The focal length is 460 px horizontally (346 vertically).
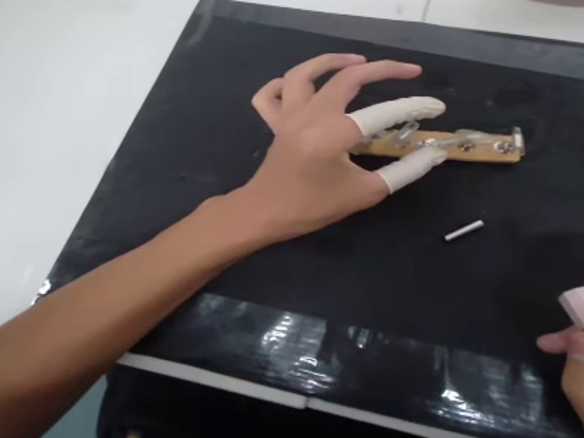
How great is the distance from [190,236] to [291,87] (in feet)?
0.392

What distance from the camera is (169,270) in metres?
0.262

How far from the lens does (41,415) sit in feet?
0.919

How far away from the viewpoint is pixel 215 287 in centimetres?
31.5

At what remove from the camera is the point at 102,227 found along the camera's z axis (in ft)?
1.081

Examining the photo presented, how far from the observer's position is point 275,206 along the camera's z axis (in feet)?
0.824

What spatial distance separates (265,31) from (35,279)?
26.8cm

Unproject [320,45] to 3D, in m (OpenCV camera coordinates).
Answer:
(0.019, -0.170, 0.313)

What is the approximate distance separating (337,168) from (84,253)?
188 mm

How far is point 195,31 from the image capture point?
0.329m

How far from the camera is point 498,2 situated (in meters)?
0.285

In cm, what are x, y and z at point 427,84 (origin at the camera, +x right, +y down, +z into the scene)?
(9.3, -12.1, 29.0)

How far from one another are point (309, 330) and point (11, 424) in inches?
5.76

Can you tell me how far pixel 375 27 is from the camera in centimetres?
30.3

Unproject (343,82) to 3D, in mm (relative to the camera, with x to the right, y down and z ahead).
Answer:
(28, -100, 240)

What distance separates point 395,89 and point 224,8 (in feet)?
0.547

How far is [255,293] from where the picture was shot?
12.28 inches
